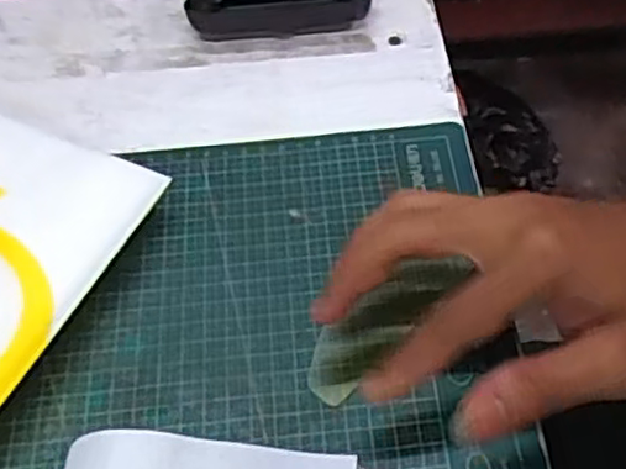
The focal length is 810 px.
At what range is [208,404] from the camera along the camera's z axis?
360 mm

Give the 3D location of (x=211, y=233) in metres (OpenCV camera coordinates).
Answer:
(-0.050, -0.001, 0.417)

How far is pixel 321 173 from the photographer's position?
0.43 meters

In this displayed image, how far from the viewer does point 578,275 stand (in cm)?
28.7

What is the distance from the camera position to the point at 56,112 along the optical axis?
0.48 metres

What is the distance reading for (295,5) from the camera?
512 millimetres

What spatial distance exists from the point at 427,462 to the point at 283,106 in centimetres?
22.6

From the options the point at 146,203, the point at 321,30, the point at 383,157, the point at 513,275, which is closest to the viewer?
the point at 513,275

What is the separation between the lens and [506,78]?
4.970 ft

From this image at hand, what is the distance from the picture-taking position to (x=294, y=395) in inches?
14.25

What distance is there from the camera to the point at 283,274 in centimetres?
39.9

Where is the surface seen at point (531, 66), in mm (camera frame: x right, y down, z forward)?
(417, -321, 1511)

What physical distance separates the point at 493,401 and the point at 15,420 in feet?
0.69

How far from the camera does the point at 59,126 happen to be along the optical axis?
0.48 metres

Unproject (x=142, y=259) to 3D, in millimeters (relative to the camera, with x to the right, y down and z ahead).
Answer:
(-83, 12, 411)

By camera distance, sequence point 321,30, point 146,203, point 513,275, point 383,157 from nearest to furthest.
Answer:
point 513,275 → point 146,203 → point 383,157 → point 321,30

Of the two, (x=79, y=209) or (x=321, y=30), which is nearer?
(x=79, y=209)

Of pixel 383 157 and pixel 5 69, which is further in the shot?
pixel 5 69

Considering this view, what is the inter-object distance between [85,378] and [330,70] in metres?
0.23

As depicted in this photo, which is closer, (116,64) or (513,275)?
(513,275)

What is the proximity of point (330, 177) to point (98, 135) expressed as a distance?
139mm

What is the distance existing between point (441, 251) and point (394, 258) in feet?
0.06

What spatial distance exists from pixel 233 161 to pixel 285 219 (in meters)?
0.05
